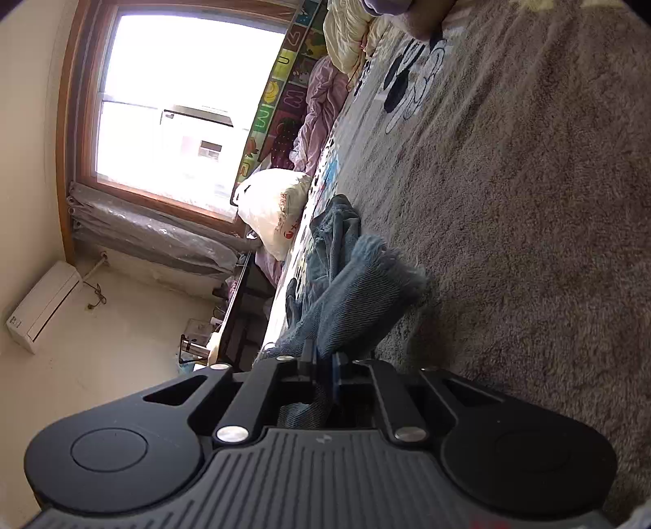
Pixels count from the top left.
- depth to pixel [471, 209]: 13 cm
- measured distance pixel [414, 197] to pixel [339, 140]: 65 cm
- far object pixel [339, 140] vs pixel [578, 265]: Pixel [339, 140]
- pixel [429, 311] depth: 14 cm
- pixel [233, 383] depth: 8 cm
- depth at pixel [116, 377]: 166 cm
